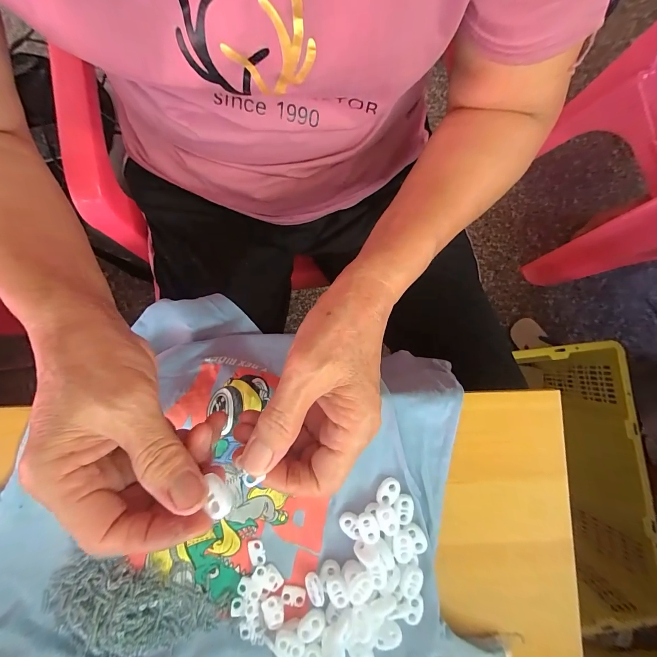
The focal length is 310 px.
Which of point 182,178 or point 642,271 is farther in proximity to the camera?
point 642,271

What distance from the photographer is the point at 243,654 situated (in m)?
0.239

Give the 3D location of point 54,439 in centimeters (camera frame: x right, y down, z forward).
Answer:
(-12.6, 5.1, 14.5)

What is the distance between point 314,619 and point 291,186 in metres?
0.373

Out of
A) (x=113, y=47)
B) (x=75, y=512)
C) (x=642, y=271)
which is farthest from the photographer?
(x=642, y=271)

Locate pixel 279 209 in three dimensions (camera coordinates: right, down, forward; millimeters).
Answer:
(-54, -129, 343)

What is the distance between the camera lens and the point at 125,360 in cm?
16.6

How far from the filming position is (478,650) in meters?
0.231

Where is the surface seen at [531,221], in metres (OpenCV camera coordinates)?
(0.561, -0.295, 0.864)

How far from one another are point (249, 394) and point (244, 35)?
9.14 inches

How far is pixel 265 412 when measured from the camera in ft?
0.549

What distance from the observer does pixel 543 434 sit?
0.851ft

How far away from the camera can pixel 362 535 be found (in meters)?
0.239

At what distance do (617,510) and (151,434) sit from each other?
0.797 meters

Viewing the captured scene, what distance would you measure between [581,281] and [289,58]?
902 mm

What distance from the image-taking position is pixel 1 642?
0.773ft

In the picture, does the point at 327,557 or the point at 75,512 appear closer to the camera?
the point at 75,512

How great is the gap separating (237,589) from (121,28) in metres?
0.376

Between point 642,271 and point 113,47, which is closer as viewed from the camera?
point 113,47

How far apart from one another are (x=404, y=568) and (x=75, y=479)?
0.748 feet

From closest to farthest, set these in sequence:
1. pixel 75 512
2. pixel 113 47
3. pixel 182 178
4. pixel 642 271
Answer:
pixel 75 512 → pixel 113 47 → pixel 182 178 → pixel 642 271

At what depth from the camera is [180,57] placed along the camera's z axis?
194 mm

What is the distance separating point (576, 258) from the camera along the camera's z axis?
67.7 cm
